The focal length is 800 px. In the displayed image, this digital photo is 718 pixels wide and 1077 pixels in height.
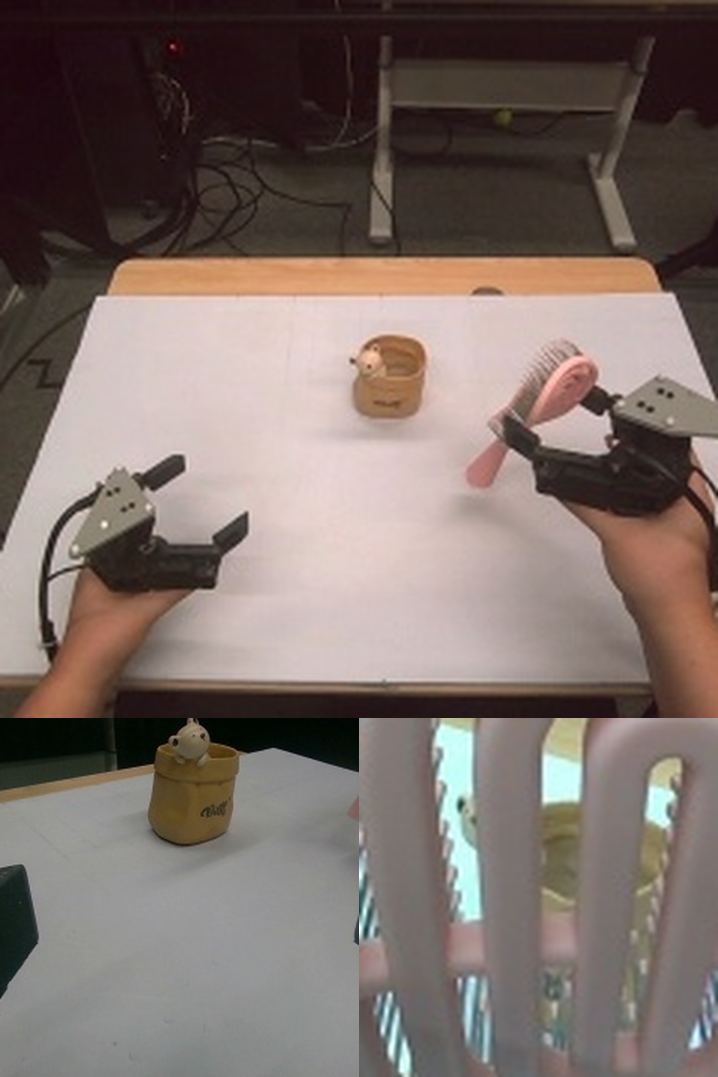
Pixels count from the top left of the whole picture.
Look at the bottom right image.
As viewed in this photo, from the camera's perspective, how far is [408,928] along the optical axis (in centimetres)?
7.7

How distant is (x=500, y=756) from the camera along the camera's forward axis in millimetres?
66

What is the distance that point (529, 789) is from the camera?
0.07 meters

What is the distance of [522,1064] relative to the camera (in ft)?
0.28

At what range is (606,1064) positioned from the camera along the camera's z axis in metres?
0.09

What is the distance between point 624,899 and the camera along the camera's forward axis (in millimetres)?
73

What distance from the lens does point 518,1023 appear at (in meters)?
0.08

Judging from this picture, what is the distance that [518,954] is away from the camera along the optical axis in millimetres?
77

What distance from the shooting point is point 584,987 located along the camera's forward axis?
80 mm
